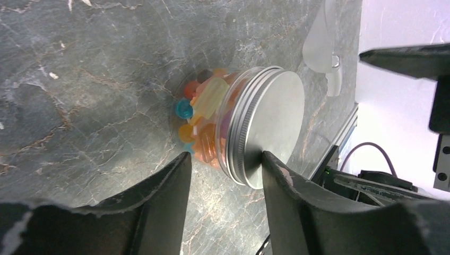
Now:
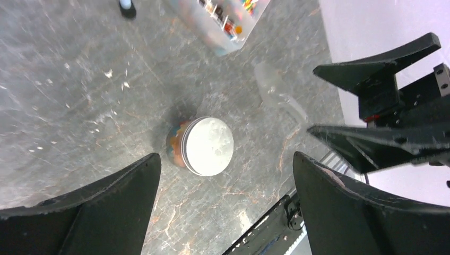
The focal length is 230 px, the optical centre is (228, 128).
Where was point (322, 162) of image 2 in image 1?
[333, 141]
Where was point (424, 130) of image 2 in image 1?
out of view
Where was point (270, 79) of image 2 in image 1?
[312, 30]
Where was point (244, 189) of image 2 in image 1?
hidden
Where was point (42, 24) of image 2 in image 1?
out of view
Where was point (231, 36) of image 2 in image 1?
out of view
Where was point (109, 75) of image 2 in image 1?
out of view
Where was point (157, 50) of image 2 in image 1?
out of view
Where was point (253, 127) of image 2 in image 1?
hidden
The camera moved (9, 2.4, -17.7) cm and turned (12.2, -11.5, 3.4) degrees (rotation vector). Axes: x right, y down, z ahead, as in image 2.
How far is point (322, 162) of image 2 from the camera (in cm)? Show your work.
Same point in image 1: (333, 141)
Lens distortion: small
Corrected for the turn = (333, 141) rotated by (-12.2, 11.5, -3.4) degrees = (403, 188)
Parallax in x = 403 - 322 = 81 px
Pixels from centre = 403 - 228 = 175 px
Depth = (focal length * move right - pixels from centre * move ahead) / parallax = (230 * 9 - 175 * (-17.7)) / 81 = (2070 - (-3097.5)) / 81 = 5167.5 / 81 = 63.8 cm
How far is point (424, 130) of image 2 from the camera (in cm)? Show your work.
Same point in image 1: out of view, so can't triangulate
Depth ≈ 19.6 cm
